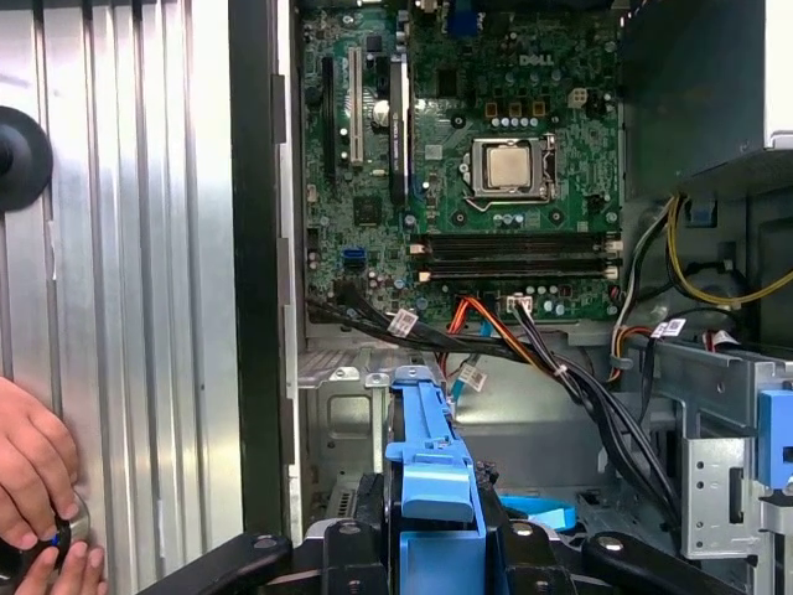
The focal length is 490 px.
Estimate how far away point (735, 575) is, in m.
0.257
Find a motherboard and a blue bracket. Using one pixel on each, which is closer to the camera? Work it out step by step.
Motherboard: pixel (461, 139), depth ~ 37.7 cm
Blue bracket: pixel (775, 415), depth ~ 23.0 cm
Compare the depths: 23.0 < 37.7
Closer: blue bracket
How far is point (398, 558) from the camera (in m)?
0.114
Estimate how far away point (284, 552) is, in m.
0.100
